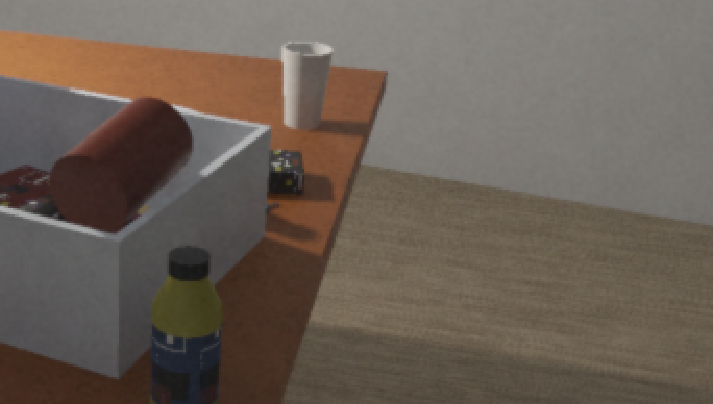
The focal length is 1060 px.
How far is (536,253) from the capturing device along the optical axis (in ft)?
9.628

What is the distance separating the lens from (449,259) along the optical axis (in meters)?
2.847

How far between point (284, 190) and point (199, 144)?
0.158 m

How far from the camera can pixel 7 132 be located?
1.144 m

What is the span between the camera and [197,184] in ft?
2.954

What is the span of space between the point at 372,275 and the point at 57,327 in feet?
6.245

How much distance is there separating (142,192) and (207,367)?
16.0cm

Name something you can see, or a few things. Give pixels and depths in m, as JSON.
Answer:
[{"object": "cup", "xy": [305, 82], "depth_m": 1.373}, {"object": "bottle", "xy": [186, 342], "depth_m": 0.752}]

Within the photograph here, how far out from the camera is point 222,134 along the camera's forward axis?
1058 mm

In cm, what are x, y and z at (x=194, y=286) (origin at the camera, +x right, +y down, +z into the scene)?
(-11.4, 6.0, 74.8)

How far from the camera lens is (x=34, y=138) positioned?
113.5 centimetres

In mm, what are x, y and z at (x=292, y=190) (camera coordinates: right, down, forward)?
(-72, -13, 1201)

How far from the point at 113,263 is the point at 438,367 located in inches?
64.15

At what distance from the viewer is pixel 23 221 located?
80.6 cm

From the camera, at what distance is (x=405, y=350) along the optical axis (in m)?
2.400
